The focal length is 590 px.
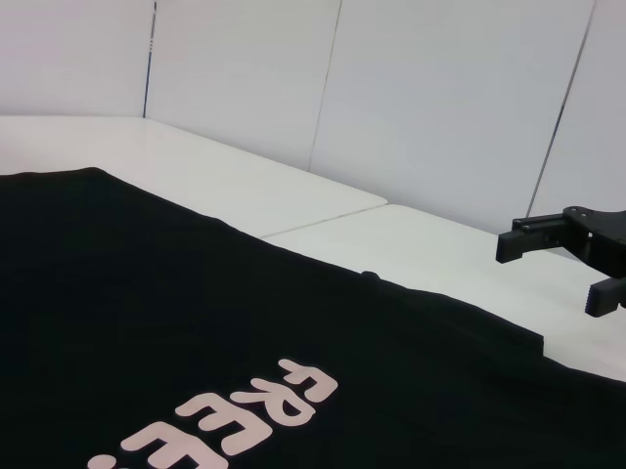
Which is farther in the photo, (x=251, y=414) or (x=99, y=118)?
(x=99, y=118)

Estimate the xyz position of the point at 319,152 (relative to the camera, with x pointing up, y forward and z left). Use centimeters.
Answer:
(13.6, 95.4, -2.1)

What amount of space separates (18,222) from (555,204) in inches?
25.02

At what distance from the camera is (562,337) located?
539 millimetres

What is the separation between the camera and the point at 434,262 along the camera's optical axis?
0.668 meters

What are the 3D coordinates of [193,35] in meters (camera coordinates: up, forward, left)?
(0.347, 1.030, 0.194)

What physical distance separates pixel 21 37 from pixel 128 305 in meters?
0.675

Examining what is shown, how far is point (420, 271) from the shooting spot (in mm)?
635

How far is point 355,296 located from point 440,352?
9.7 cm

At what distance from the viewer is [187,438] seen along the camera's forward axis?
31.4 cm

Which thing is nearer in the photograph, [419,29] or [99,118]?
[419,29]

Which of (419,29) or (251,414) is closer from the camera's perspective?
(251,414)

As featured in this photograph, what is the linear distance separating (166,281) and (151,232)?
11.2cm

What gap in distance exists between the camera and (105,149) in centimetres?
86.1

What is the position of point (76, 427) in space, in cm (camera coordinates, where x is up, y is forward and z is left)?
(-9.8, 31.0, 11.8)

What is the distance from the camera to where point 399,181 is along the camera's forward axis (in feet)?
2.933

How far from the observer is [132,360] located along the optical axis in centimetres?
37.7

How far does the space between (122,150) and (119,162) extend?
67 millimetres

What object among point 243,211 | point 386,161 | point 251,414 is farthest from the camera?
point 386,161

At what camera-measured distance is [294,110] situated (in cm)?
96.1

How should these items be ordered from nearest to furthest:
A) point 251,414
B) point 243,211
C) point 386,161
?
point 251,414, point 243,211, point 386,161

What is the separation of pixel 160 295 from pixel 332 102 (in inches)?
21.46

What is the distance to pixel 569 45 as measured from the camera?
0.740 meters
